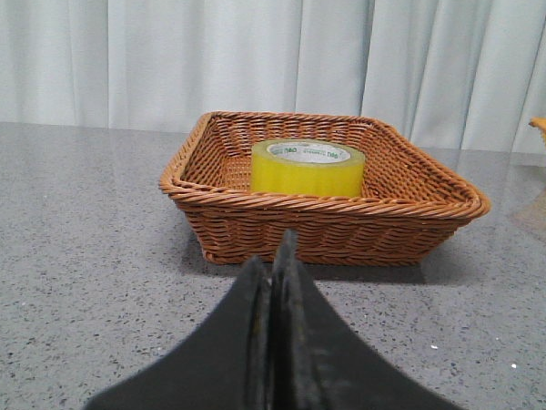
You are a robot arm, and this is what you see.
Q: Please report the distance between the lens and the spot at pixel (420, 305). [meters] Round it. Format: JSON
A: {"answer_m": 0.31}
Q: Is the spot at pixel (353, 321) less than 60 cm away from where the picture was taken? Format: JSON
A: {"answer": true}
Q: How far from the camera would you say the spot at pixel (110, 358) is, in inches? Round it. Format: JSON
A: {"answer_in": 10}
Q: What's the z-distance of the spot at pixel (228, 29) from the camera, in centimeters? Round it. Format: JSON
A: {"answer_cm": 71}
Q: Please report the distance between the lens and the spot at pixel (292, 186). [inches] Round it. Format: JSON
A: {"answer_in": 15}
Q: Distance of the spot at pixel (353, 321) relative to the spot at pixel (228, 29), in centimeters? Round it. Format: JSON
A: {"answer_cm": 57}
